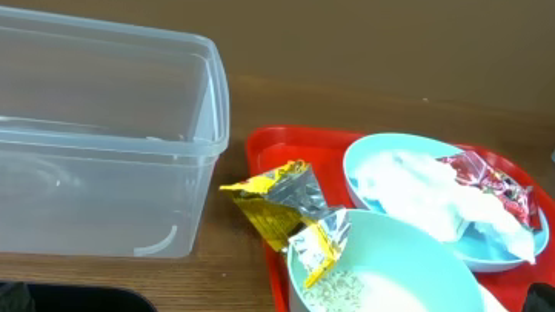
**Is the rice bowl at x=389, y=292 positioned on the right or on the left of the tub at x=6, y=116, as seen in the image?
Options: left | right**
right

**Going sideways, which direction moves the gripper away from the plate at x=494, y=254: right or left?
Options: left | right**
left

**If the rice bowl at x=389, y=292 were slid to the tub at x=6, y=116, which way would it move in the image, down or up?
Options: up | down**
up

**In this photo, would you say the plate at x=494, y=254 is down or up from the tub at x=6, y=116?
Options: up | down**
down

